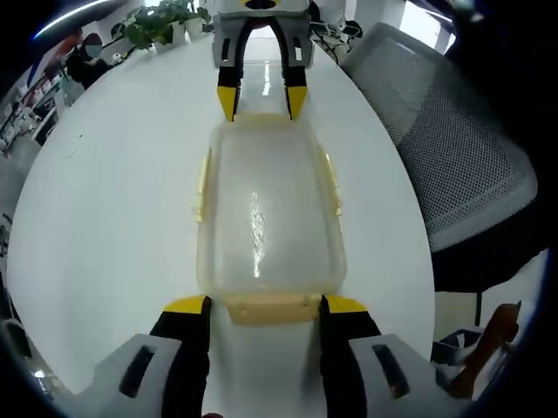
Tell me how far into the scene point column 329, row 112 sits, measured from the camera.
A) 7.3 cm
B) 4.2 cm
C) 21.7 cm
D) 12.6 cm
C
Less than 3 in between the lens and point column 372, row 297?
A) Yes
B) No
B
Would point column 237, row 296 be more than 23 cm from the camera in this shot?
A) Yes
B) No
B
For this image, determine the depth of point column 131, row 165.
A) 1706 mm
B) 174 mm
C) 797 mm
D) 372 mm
B
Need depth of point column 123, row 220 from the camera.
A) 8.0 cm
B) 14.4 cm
B
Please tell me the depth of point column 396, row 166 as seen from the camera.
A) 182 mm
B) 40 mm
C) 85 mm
A
